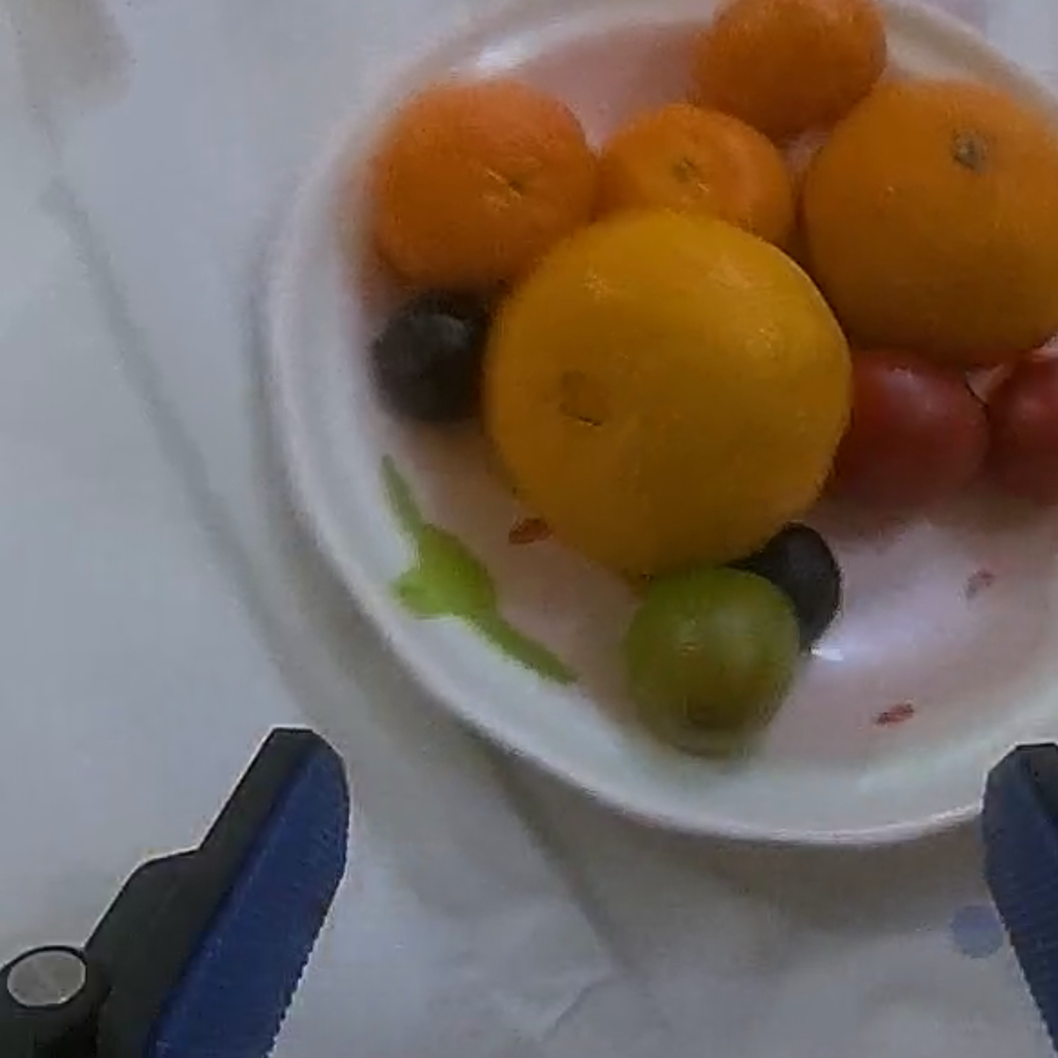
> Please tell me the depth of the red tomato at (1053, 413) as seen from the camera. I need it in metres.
Looks like 0.215m.
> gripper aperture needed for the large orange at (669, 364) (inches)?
Around 2.3in, I'd say.
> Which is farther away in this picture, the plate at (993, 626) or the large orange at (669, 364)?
The more distant is the plate.
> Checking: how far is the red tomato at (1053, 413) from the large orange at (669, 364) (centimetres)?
Close to 8.8cm.
